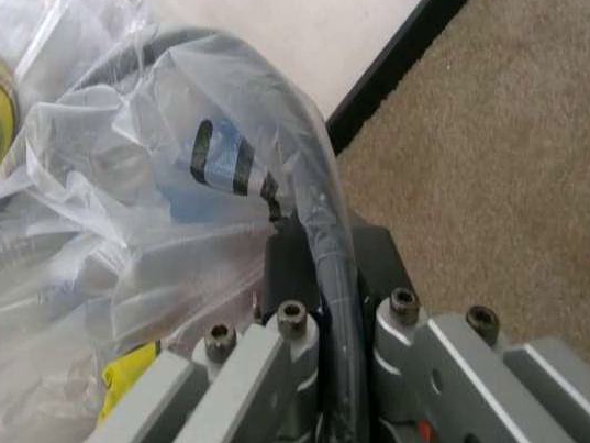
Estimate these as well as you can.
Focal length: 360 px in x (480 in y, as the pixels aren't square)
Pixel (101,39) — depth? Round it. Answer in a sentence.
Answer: Pixel (101,39) sits 30 cm from the camera.
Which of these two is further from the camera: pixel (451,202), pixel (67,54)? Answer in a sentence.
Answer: Of the two, pixel (451,202) and pixel (67,54), the farther is pixel (451,202).
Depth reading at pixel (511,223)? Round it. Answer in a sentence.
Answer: Measured from the camera, pixel (511,223) is 38 cm away.
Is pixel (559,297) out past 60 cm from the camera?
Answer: No.
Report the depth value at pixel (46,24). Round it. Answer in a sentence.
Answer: Pixel (46,24) is at a depth of 28 cm.
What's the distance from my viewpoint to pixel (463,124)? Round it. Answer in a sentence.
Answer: Pixel (463,124) has a depth from the camera of 44 cm.
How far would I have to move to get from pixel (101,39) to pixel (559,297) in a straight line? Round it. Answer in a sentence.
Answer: The direct distance between pixel (101,39) and pixel (559,297) works out to 45 cm.
